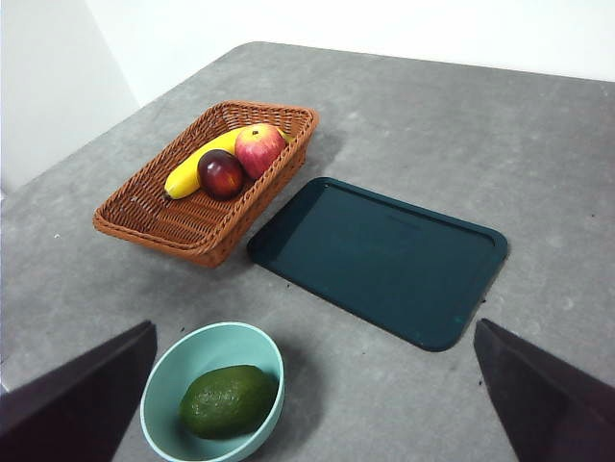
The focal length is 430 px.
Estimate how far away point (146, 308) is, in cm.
49.7
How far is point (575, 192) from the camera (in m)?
0.505
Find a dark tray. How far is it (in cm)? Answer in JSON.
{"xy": [380, 259], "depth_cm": 48.2}
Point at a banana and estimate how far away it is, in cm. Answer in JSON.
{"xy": [183, 179], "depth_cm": 59.2}
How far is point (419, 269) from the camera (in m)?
0.463
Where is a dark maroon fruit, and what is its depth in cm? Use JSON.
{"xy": [221, 173], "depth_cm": 56.5}
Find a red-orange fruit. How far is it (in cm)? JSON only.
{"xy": [259, 150], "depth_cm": 56.7}
